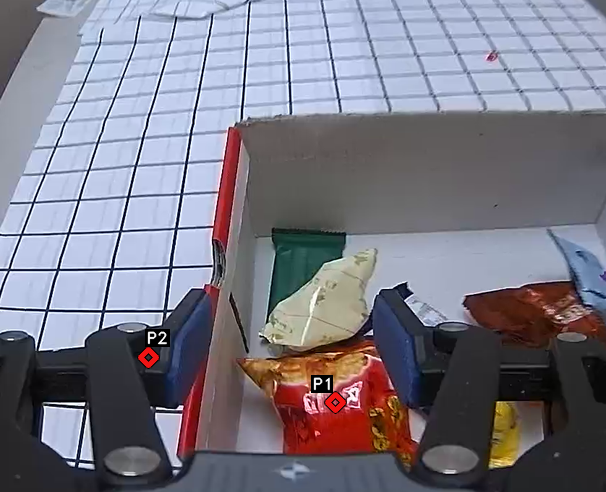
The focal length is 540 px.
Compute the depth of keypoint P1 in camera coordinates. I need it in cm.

Approx. 26.2 centimeters.

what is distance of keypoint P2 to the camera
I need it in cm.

Approx. 10.5 centimeters.

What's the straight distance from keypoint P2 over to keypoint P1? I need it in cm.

Approx. 17.2 centimeters.

